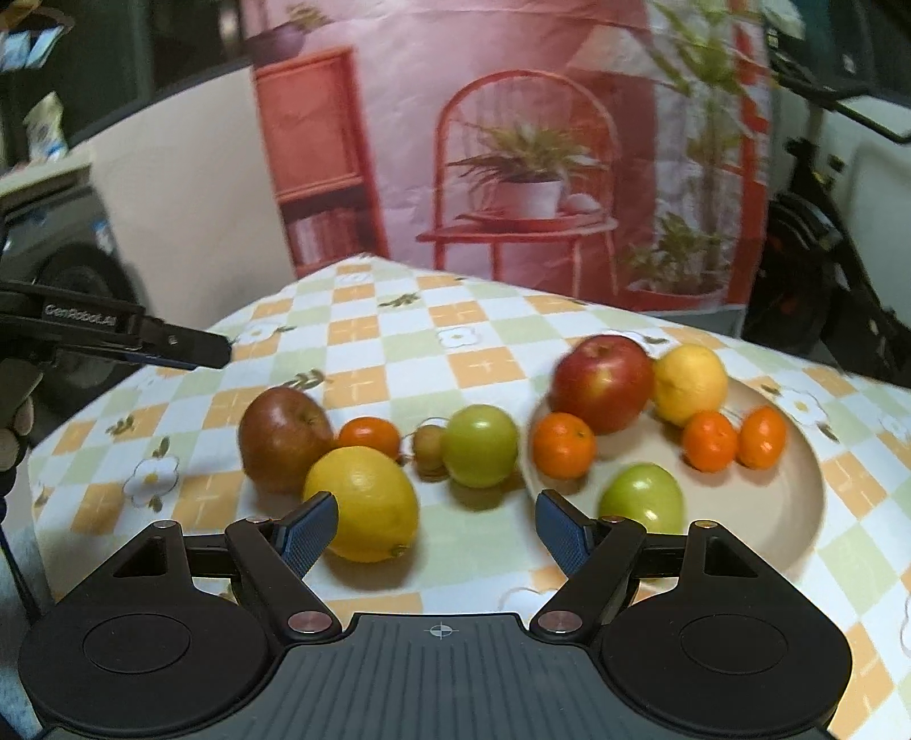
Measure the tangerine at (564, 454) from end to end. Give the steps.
Physical size ~ 3.7 cm
Endpoints: (564, 412), (564, 479)
Size in pixels = 479 - 412 = 67 px
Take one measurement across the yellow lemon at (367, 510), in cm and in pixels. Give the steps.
Physical size ~ 5.9 cm
Endpoints: (335, 449), (392, 557)
Size in pixels = sqrt((392 - 335)**2 + (557 - 449)**2) = 122 px
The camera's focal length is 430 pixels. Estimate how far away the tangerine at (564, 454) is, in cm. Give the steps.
Distance from the camera = focal length * physical size / size in pixels = 430 * 3.7 / 67 = 23.7 cm
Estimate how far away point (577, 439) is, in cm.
22.1
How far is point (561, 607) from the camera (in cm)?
6.2
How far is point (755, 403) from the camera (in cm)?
23.7
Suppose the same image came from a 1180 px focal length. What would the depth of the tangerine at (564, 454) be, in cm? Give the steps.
Distance from the camera = focal length * physical size / size in pixels = 1180 * 3.7 / 67 = 65.2 cm
